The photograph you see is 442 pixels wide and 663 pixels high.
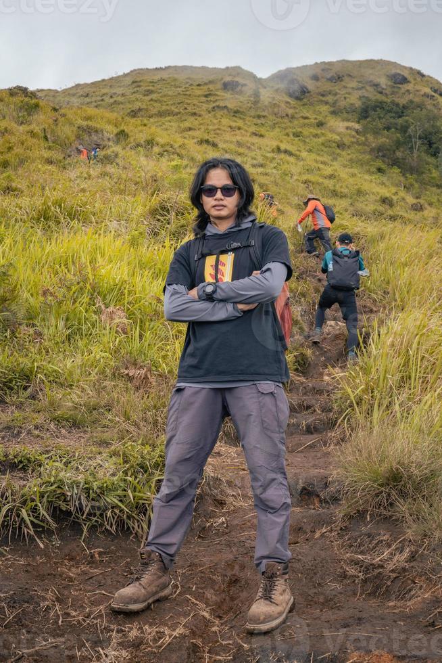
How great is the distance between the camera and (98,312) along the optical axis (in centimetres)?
630

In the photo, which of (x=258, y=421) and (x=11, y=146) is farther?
(x=11, y=146)

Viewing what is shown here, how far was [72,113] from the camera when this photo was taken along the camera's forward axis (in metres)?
20.1

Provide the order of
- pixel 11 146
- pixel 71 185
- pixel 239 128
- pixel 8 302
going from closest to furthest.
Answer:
pixel 8 302, pixel 71 185, pixel 11 146, pixel 239 128

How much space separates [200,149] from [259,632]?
1973cm

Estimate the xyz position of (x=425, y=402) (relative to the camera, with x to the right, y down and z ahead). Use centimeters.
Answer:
(157, 55, 468)

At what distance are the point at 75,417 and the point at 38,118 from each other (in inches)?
615

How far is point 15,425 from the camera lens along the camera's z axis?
4.30 m

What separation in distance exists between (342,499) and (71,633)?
6.27ft

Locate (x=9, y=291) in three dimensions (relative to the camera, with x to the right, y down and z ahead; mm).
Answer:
(-2063, -385, 5941)

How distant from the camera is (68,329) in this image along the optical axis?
19.6 feet

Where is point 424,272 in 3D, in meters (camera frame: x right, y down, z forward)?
(3.03, -0.87, 9.07)

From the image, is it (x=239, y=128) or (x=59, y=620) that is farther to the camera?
(x=239, y=128)

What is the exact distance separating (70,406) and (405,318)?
361 cm

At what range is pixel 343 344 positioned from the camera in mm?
8078

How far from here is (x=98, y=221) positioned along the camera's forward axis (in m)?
8.66

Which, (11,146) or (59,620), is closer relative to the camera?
(59,620)

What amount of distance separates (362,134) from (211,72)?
80.0 feet

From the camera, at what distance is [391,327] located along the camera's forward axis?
20.4 feet

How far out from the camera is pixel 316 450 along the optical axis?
522cm

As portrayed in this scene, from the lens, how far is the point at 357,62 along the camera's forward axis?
187ft

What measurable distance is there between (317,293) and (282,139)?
22231mm

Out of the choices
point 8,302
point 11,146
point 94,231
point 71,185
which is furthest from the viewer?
point 11,146
